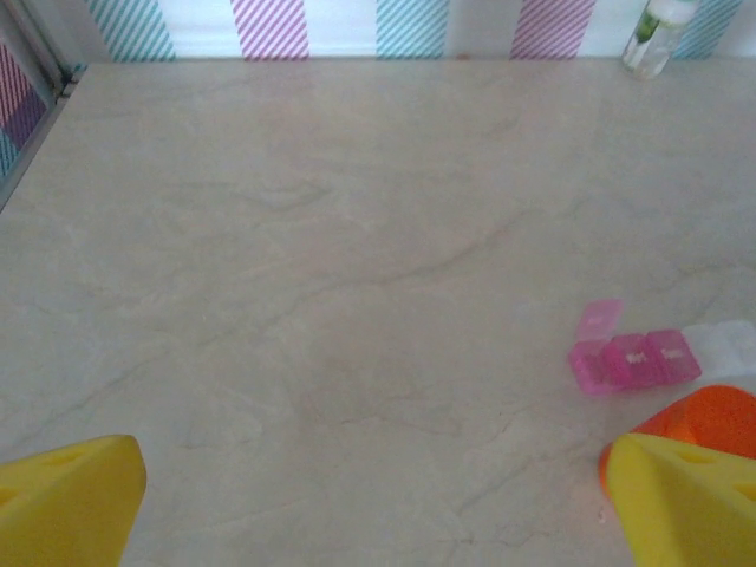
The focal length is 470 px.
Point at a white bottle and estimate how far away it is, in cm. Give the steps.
Position in the image: (659, 28)
Edge pixels: (638, 24), (677, 43)
Apparent size = √((677 - 638)² + (43 - 24)²) = 43 px
Real size ≈ 5.0 cm
Distance from the camera = focal length · real size / apparent size = 470 · 5.0 / 43 = 54.7 cm
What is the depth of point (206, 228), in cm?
44.2
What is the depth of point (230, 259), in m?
0.421
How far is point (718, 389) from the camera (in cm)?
23.9
